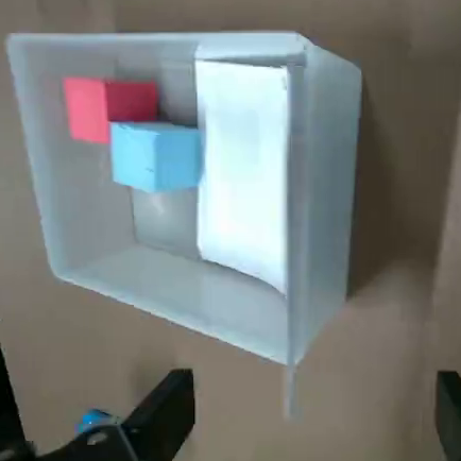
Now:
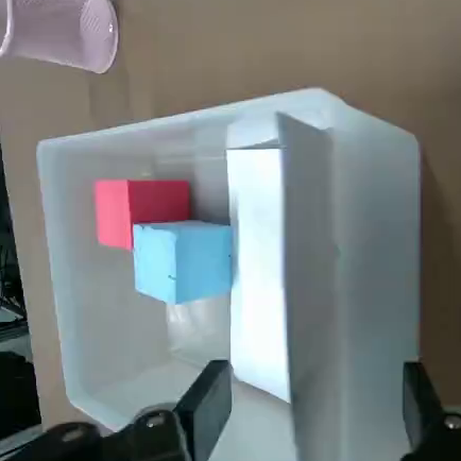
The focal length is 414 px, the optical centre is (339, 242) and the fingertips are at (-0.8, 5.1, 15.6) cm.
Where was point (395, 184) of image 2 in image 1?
[343, 104]
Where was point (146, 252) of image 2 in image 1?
[124, 147]
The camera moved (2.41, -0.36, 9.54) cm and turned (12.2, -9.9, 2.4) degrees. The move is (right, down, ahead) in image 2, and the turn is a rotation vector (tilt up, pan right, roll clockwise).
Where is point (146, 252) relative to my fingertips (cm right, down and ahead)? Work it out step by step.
Match in image 1: (124, 147)
Lens distortion: small
Without the rotation = (124, 147) rotated by (-12.2, 9.9, -2.4) degrees = (210, 247)
Shift in x = 210 - 146 = 64 px
Pixels from centre = 210 - 339 = -129 px
Depth = (focal length × move right - pixels from centre × move ahead) / shift = (414 × 2.41 - (-129) × 9.54) / 64 = (997.74 - (-1230.66)) / 64 = 2228.4 / 64 = 34.8 cm
Right of the camera ≈ -16.4 cm
Down from the camera ≈ 0.8 cm
Offset = (right, down, depth) - fingertips = (-16.4, 0.8, 34.8) - (-0.8, 5.1, 15.6) = (-15.6, -4.3, 19.2) cm
Would closing now pinch that exact spot? no
